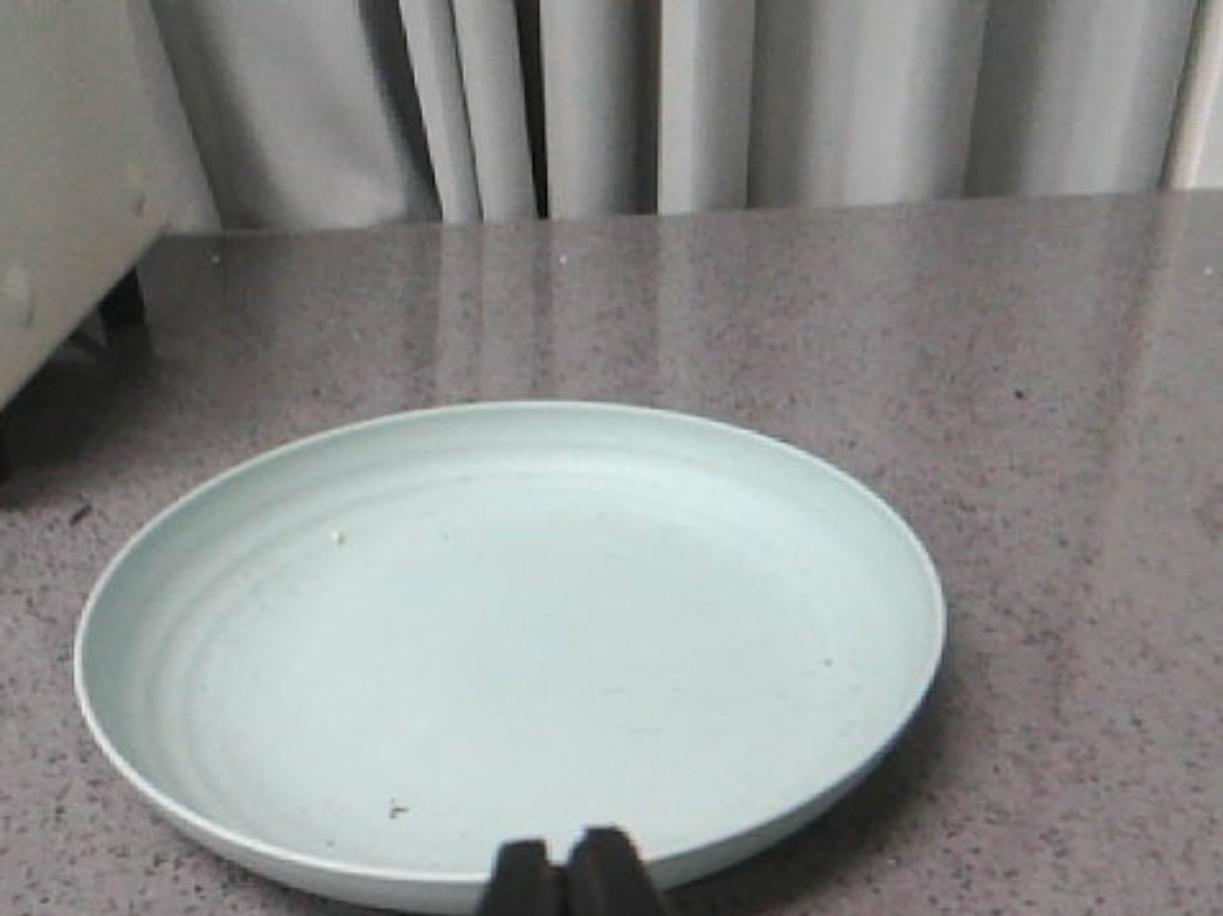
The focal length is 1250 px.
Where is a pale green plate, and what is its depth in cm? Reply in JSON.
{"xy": [433, 638], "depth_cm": 31.9}
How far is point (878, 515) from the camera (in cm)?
32.1
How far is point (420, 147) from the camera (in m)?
0.66
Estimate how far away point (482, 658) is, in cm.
31.1
